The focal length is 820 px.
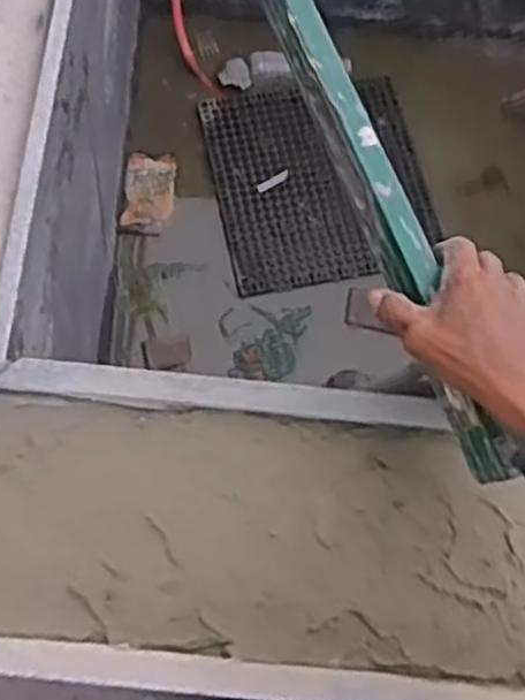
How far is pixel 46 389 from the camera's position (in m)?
0.630

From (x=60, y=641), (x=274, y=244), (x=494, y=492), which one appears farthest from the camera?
(x=274, y=244)

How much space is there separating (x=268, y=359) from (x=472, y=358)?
4.233ft

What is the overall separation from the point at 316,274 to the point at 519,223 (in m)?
0.559

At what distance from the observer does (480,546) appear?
673mm

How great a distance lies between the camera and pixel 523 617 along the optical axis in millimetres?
667

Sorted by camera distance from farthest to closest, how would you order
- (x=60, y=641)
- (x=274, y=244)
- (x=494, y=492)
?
(x=274, y=244) > (x=494, y=492) > (x=60, y=641)

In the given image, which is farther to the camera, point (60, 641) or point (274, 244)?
point (274, 244)

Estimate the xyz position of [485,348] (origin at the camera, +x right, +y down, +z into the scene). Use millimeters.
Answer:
(137, -4, 535)

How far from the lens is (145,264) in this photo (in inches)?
71.69

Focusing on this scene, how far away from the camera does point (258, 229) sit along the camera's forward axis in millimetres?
1896

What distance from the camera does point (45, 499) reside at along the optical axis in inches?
24.81

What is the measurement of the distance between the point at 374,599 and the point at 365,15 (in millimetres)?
1671

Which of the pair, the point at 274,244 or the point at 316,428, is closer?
the point at 316,428

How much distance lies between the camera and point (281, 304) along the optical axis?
1858 millimetres

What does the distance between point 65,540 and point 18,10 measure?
0.496 meters

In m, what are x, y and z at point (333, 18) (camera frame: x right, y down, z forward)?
(0.181, -0.827, 1.980)

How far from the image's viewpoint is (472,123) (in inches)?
80.46

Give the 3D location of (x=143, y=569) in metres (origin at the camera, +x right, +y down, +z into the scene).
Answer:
(-0.090, 0.158, 0.633)

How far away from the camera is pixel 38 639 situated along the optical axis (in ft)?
1.987

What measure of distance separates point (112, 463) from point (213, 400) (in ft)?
0.299

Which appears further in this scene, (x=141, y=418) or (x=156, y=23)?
(x=156, y=23)

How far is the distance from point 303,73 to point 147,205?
1.246 m
